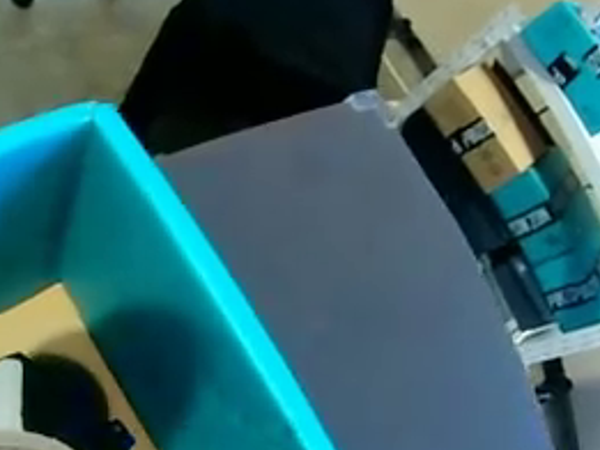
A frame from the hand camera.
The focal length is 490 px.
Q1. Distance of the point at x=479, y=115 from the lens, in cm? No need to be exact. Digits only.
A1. 115

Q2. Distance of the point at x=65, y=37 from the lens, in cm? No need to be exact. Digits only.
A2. 127

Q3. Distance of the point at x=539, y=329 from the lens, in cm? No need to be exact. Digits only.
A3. 125

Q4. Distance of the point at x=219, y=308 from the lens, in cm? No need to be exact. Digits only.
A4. 12

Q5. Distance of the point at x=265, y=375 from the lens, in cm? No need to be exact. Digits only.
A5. 12

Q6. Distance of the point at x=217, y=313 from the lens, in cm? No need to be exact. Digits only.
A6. 12

